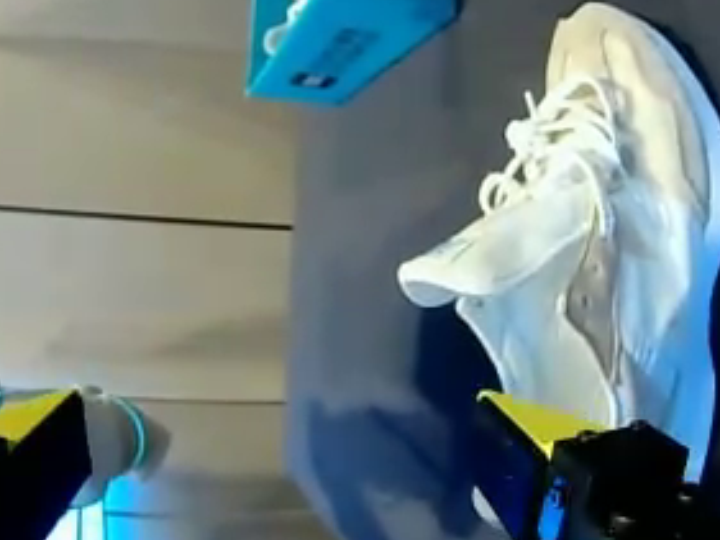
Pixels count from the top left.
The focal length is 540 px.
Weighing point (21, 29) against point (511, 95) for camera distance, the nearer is point (511, 95).
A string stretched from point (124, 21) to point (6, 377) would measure 1.44 m.
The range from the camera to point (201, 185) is 1.70 m.
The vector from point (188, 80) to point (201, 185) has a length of 0.43 m.
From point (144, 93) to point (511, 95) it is 1.64 m.
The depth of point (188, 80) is 1.79 m.
